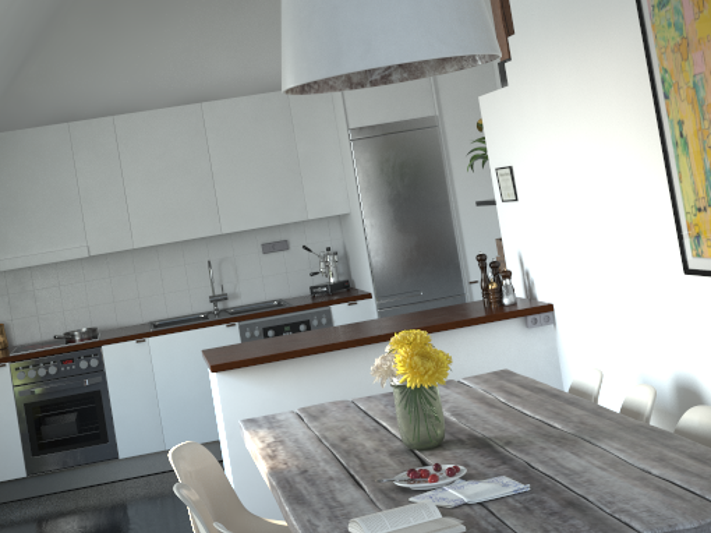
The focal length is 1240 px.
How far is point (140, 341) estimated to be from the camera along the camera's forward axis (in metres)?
8.01

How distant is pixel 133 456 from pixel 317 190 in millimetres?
2146

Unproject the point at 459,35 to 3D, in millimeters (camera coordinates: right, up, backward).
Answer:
(303, 672, -3571)

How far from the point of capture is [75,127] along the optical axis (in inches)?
322

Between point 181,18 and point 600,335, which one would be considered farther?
point 181,18

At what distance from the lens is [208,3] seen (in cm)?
876

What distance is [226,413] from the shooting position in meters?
5.85

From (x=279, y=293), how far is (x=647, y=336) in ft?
14.0

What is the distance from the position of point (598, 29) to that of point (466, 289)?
3647 millimetres

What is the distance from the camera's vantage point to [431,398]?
389 cm

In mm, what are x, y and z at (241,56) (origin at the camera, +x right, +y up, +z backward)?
(-819, 1513, -8811)

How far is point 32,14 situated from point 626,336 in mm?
4142

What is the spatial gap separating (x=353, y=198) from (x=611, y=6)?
378 cm

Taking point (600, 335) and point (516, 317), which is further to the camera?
point (516, 317)

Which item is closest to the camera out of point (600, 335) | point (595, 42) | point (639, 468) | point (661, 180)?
point (639, 468)

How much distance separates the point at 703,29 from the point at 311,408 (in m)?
2.11

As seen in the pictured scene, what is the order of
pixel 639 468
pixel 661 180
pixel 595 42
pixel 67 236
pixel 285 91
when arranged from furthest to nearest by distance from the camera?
pixel 67 236 > pixel 595 42 > pixel 661 180 > pixel 285 91 > pixel 639 468

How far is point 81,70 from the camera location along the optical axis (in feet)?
28.3

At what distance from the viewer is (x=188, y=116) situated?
830 centimetres

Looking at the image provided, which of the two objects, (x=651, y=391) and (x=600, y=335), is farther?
(x=600, y=335)

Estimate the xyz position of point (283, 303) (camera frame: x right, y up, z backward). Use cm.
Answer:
(-50, -25, -858)

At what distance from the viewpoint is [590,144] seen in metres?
5.21

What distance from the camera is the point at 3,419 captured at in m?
7.88
